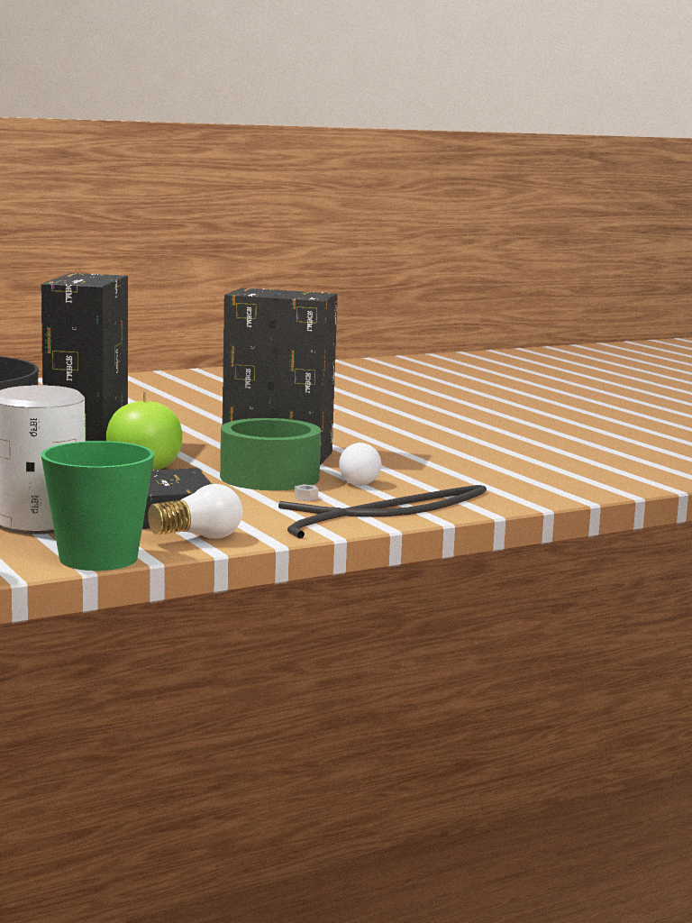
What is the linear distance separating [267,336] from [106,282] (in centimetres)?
16.2

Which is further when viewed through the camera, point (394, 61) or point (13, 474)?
point (394, 61)

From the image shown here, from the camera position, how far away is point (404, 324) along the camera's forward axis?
6.800ft

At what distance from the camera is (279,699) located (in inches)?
83.04

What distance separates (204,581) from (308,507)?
6.39 inches

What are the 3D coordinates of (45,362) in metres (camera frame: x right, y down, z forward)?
(-0.288, -0.094, 1.367)

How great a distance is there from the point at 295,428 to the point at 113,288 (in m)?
0.223

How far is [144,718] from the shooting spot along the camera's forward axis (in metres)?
2.000

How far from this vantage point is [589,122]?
3.365m

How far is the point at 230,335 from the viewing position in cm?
139.9

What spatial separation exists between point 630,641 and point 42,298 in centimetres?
142.2

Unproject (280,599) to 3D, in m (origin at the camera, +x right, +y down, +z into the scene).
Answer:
(-0.095, 0.200, 2.071)

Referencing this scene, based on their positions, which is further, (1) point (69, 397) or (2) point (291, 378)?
(2) point (291, 378)

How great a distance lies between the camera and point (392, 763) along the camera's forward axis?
7.366 ft

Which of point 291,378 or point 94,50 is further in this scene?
point 94,50

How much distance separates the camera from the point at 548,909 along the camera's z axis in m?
2.131

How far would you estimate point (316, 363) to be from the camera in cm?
138.8
